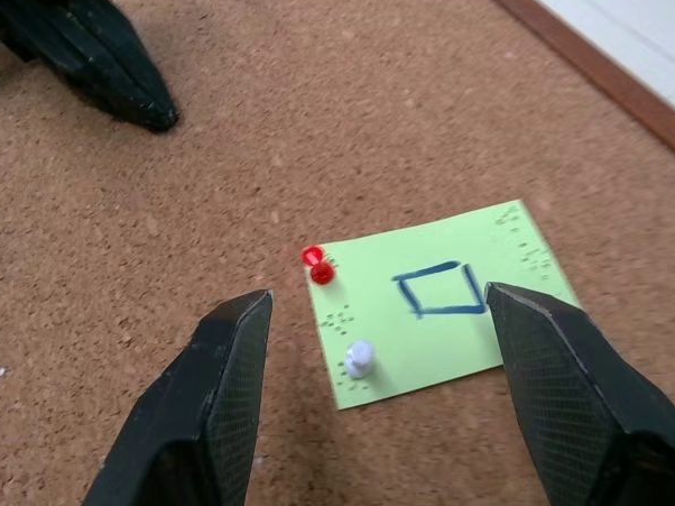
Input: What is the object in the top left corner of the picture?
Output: It is a dark, glossy, elongated object with a tapered, rounded end.
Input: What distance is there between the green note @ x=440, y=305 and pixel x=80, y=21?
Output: Roughly 0.167 m.
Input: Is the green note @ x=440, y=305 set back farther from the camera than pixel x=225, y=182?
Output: No.
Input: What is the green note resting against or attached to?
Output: The green note is on a brown, speckled cork-like surface.
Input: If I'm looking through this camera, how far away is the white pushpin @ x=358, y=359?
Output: Around 0.121 m.
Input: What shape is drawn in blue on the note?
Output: A rough four-sided outline
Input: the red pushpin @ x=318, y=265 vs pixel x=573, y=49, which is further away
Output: Pixel x=573, y=49 is the more distant one.
